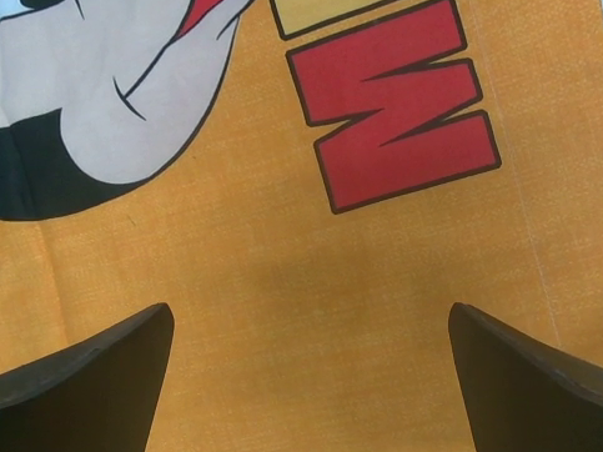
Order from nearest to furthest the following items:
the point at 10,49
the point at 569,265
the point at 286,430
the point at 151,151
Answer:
1. the point at 569,265
2. the point at 286,430
3. the point at 151,151
4. the point at 10,49

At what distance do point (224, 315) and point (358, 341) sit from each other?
0.066 m

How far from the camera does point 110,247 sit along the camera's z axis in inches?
9.76

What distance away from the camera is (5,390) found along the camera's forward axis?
8.1cm

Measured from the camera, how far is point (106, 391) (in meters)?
0.103

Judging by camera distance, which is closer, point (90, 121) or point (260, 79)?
point (260, 79)

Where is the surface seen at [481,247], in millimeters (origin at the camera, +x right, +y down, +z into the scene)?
(75, 9, 201)

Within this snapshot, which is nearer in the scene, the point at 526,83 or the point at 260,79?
the point at 526,83

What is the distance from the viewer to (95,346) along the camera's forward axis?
0.106m

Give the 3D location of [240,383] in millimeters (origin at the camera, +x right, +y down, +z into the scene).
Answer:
(-29, 75, 228)

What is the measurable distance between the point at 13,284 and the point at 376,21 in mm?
228

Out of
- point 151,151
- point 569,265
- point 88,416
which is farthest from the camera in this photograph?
point 151,151

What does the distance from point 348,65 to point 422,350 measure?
0.129 m

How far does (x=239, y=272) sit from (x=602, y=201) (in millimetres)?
157

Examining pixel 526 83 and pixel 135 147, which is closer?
pixel 526 83

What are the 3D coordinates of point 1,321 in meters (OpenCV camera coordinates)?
(-0.163, 0.052, 0.264)

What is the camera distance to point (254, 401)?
0.226 m

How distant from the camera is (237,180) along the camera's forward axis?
23.1 centimetres

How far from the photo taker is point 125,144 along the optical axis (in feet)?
0.811

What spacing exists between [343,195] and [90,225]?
0.433 feet

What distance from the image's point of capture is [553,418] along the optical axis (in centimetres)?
8.3

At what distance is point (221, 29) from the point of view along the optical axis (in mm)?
236

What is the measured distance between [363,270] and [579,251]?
8.8 centimetres
